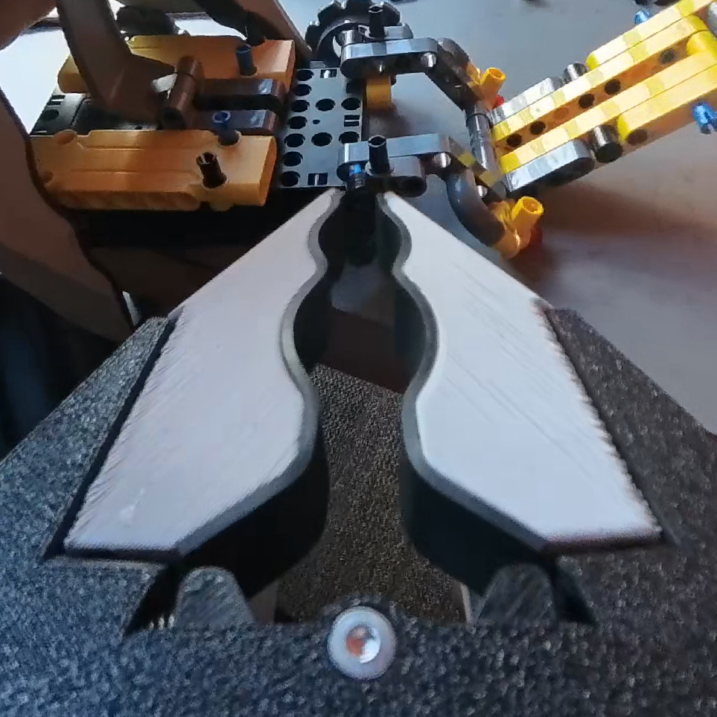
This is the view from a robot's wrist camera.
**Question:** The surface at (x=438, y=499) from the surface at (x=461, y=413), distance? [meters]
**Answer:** 0.012 meters

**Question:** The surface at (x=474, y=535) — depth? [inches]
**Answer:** 2.9 inches

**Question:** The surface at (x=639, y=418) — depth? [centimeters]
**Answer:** 8.0 centimeters

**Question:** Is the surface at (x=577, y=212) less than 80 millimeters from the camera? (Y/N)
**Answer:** N

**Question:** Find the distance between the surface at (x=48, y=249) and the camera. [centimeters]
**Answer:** 15.2 centimeters

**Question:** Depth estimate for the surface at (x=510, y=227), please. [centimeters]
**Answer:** 15.8 centimeters

